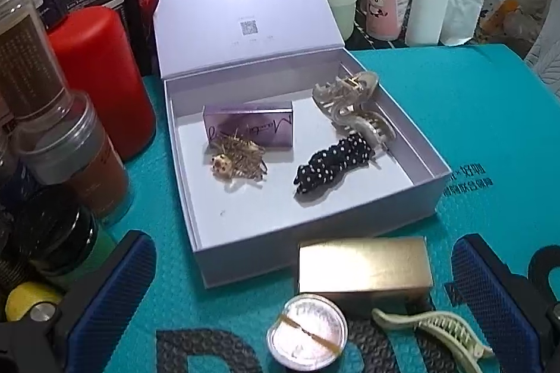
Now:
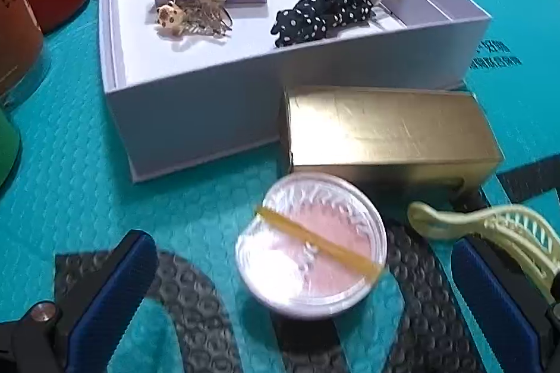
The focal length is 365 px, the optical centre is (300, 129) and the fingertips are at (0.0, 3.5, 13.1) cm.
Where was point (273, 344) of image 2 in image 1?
out of view
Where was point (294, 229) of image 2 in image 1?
[298, 325]
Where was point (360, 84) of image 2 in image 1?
[349, 234]
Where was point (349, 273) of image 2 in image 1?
[325, 350]
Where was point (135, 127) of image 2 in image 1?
[207, 262]
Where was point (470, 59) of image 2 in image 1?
[444, 189]
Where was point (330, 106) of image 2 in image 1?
[324, 255]
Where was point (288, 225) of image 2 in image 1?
[294, 323]
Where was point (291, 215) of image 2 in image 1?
[297, 318]
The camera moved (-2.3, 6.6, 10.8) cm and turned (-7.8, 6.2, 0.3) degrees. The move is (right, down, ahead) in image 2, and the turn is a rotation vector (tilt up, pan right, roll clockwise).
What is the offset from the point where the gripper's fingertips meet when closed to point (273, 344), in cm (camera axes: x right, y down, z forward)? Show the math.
In image 1: out of view, so can't triangulate
Estimated depth ~ 12.6 cm
Right of the camera ~ -1.1 cm
Down from the camera ~ 8.5 cm
From the fingertips = (right, down, depth) - fingertips = (-1.1, 8.5, 12.6) - (0.0, 3.5, 13.1) = (-1.1, 5.0, -0.5) cm
Between the fingers? no
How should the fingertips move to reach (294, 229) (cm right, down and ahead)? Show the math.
In image 1: (298, 325)
Lens distortion: too large to triangulate
Estimated depth ~ 12.5 cm
Right of the camera = (x - centre x) * depth / focal length = (294 - 300) * 12.5 / 365 = -0.2 cm
Down from the camera = (y - centre y) * depth / focal length = (229 - 129) * 12.5 / 365 = 3.4 cm
From the fingertips = (right, down, depth) - fingertips = (-0.2, 3.4, 12.5) - (0.0, 3.5, 13.1) = (-0.2, -0.1, -0.6) cm
Between the fingers? yes
